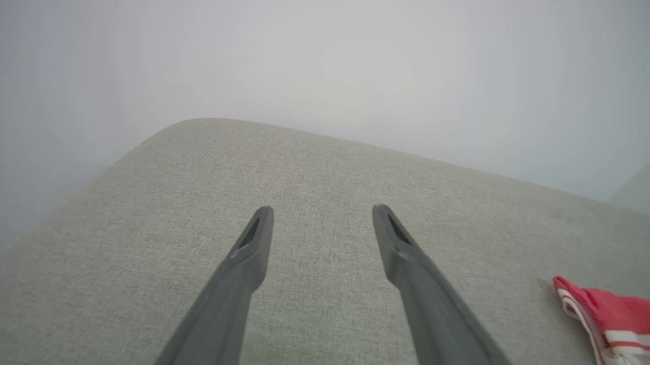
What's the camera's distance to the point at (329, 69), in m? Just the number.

0.433

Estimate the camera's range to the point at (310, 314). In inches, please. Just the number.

6.6

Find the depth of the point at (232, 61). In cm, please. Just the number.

43.2

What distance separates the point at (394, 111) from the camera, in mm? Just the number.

473

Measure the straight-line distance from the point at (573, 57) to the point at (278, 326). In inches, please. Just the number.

22.8

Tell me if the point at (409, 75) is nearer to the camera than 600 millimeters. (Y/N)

Y

